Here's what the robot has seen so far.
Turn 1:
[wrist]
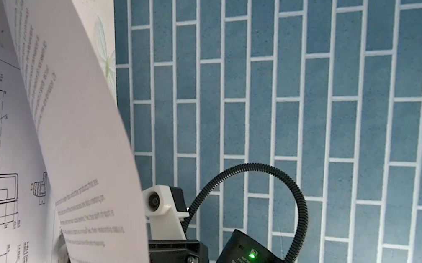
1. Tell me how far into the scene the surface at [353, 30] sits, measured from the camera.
0.498 meters
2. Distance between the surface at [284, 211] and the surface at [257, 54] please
0.256 meters
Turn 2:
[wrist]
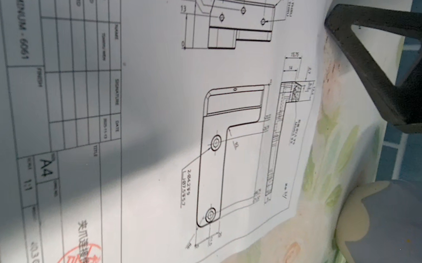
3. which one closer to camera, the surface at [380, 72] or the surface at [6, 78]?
the surface at [6, 78]
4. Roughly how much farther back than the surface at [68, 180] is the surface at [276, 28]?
0.078 meters
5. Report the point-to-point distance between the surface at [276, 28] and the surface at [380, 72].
0.073 meters
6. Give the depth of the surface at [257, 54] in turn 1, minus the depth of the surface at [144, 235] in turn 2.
0.374 meters
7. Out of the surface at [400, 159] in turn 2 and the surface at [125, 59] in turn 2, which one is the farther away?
the surface at [400, 159] in turn 2
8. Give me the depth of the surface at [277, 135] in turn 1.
0.515 meters
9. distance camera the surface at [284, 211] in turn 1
0.531 meters
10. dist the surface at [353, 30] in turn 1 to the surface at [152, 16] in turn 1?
0.323 meters
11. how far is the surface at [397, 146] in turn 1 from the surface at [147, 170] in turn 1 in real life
0.406 meters
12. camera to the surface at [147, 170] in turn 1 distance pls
0.519 meters
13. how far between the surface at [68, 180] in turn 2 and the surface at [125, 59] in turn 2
0.046 meters
